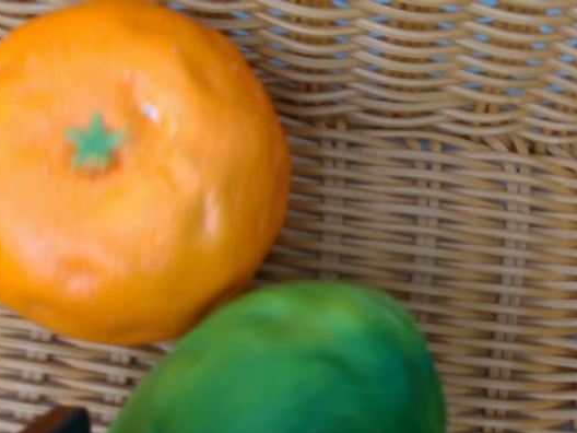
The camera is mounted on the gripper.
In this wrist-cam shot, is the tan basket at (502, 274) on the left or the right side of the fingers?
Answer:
Right, I think.
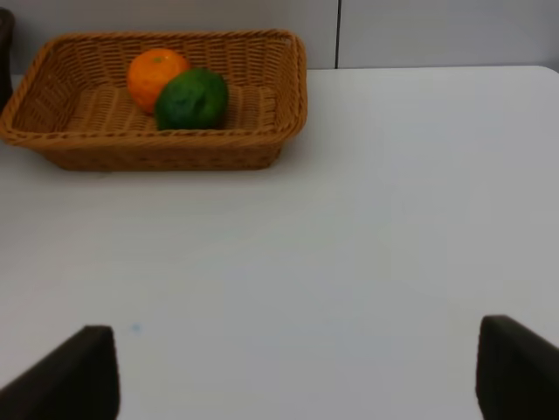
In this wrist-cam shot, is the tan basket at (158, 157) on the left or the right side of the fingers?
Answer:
Left, I think.
